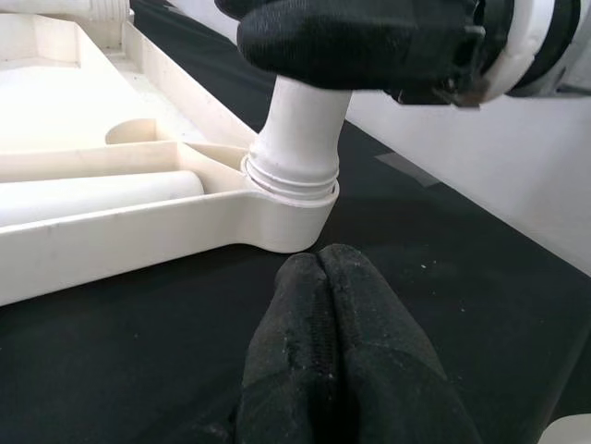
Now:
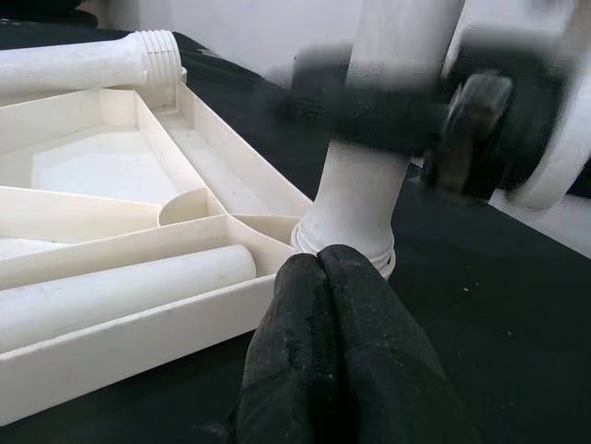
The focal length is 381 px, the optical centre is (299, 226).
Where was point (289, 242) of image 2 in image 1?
[238, 168]
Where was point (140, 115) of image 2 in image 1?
[82, 50]
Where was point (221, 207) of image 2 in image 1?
[171, 135]
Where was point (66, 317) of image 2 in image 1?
[4, 220]
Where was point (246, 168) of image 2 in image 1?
[196, 110]
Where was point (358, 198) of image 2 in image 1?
[306, 118]
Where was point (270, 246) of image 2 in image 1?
[219, 172]
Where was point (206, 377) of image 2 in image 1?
[152, 291]
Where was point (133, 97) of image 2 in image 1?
[74, 30]
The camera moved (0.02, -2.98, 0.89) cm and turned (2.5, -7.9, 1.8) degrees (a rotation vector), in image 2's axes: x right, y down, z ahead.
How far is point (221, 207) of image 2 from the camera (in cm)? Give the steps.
Match in image 1: (171, 135)
Lens distortion: small
Corrected for the turn = (171, 135) rotated by (-2.5, 7.9, -1.8) degrees = (226, 158)
Disparity in y = 158 − 207 = -49 px
Pixels from centre = 158 − 226 = -68 px
Depth = (focal length × move down − pixels from centre × move ahead) / disparity = (381 × (-2.98) − (-68) × 0.89) / (-49) = (-1135.38 − (-60.52)) / (-49) = -1074.86 / (-49) = 21.9 cm
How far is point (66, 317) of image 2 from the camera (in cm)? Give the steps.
Match in image 1: (4, 220)
Lens distortion: small
Corrected for the turn = (4, 220) rotated by (-2.5, 7.9, -1.8) degrees = (80, 244)
Disparity in y = 244 − 317 = -73 px
Pixels from centre = 244 − 226 = 18 px
Depth = (focal length × move down − pixels from centre × move ahead) / disparity = (381 × (-2.98) − 18 × 0.89) / (-73) = (-1135.38 − 16.02) / (-73) = -1151.4 / (-73) = 15.8 cm
